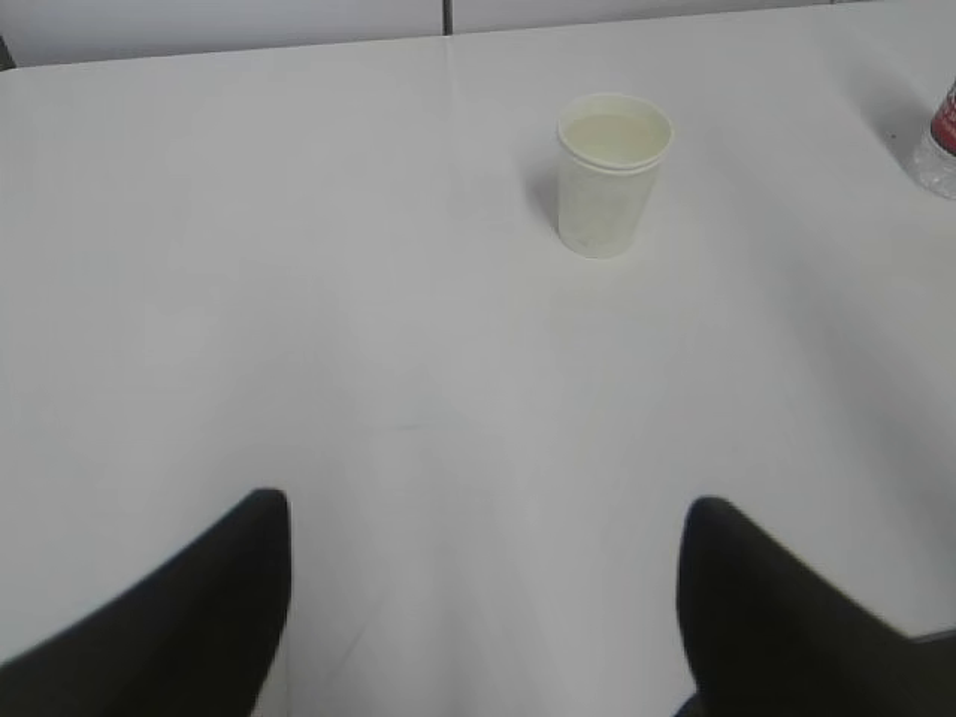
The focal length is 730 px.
Forward gap along the approach axis between gripper tips and the cup in centimetres? Tell me briefly.
=> Still 37.7 centimetres.
Find the gripper displacement, left-right and up-down in the camera view, that aligns it with the cup. Measure in centimetres. Tell me briefly.
=> 8.2 centimetres right and 2.1 centimetres up.
